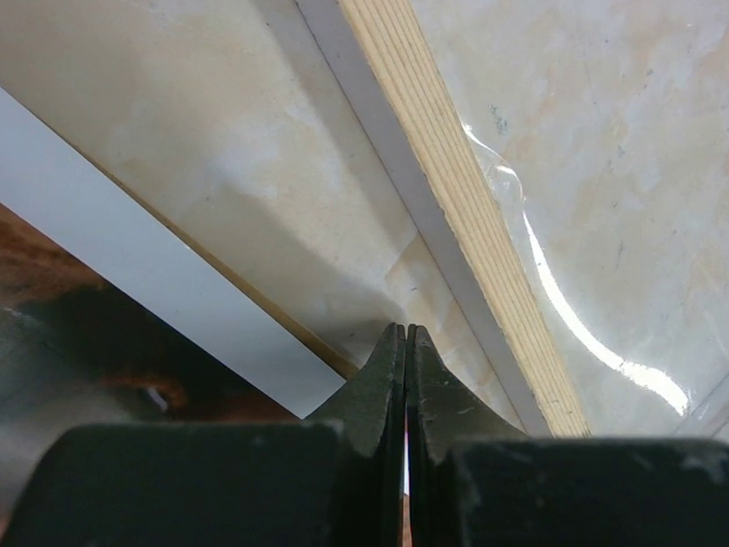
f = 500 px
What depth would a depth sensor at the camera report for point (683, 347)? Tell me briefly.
Maybe 8.9 inches.
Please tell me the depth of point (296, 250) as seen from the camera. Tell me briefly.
Around 5.2 inches.
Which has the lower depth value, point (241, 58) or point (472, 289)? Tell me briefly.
Point (241, 58).
